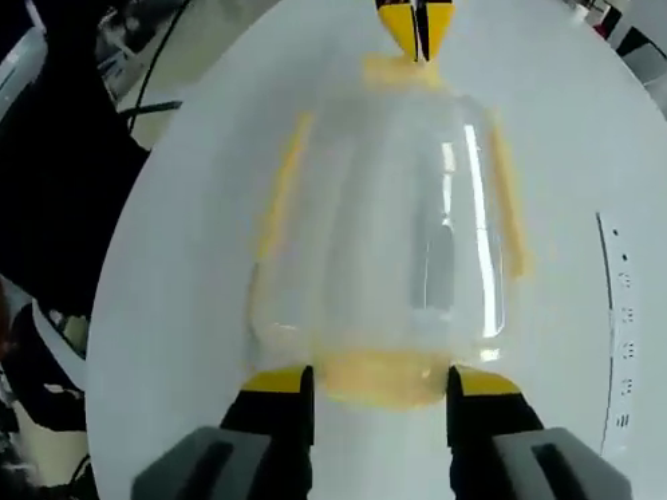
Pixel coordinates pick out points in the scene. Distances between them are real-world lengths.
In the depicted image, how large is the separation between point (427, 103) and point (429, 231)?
6.83 inches

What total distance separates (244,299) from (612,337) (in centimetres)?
37.2

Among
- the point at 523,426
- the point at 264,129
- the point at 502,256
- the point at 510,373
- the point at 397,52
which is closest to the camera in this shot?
the point at 523,426

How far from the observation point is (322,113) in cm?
29.7

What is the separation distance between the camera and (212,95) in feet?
1.076

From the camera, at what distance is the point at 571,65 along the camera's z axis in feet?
1.197

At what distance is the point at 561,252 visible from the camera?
0.219m

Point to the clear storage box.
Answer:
[385, 235]

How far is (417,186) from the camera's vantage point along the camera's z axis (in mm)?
256

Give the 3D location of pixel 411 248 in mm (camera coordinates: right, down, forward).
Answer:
(66, -1, 234)

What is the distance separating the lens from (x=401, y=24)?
14.7cm

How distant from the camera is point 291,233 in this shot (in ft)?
0.803

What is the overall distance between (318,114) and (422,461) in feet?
1.162

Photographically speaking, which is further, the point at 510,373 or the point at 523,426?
the point at 510,373

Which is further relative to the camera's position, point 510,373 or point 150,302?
point 150,302

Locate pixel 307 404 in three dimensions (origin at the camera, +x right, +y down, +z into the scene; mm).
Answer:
(-10, 50, 82)

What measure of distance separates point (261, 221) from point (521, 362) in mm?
261

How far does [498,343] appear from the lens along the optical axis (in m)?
0.197
